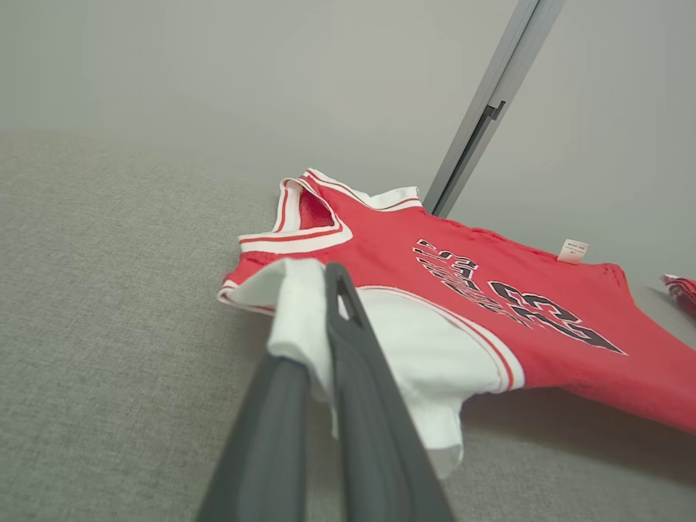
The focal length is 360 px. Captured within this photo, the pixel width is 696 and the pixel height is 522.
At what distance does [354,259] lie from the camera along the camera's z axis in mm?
287

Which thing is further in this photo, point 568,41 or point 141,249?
point 568,41

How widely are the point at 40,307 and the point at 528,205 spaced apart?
2.679 feet

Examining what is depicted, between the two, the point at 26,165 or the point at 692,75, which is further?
the point at 692,75

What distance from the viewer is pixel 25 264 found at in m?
0.214

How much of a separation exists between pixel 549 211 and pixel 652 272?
1.083 feet

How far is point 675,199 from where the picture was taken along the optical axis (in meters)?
0.748

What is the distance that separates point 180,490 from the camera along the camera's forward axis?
0.501 ft

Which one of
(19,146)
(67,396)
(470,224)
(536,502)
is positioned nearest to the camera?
(67,396)

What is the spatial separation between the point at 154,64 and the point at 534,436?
0.779 meters

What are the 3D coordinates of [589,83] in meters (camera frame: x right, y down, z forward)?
(0.429, -0.317, 0.627)

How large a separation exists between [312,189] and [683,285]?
521 millimetres

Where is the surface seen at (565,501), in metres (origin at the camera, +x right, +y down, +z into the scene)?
(0.123, 0.136, 0.203)

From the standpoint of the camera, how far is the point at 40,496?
13.5cm

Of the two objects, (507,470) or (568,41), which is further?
(568,41)

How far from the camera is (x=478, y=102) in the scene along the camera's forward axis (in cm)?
65.3

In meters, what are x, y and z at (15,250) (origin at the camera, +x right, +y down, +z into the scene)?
(-0.222, -0.007, 0.220)

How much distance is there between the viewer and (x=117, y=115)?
676 mm

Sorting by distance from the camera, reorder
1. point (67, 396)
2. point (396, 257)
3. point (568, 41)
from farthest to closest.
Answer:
point (568, 41) > point (396, 257) > point (67, 396)

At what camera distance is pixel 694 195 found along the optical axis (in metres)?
0.739

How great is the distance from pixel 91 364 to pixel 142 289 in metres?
0.059

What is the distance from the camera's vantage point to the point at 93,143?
0.399 meters

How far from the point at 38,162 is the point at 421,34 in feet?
1.907
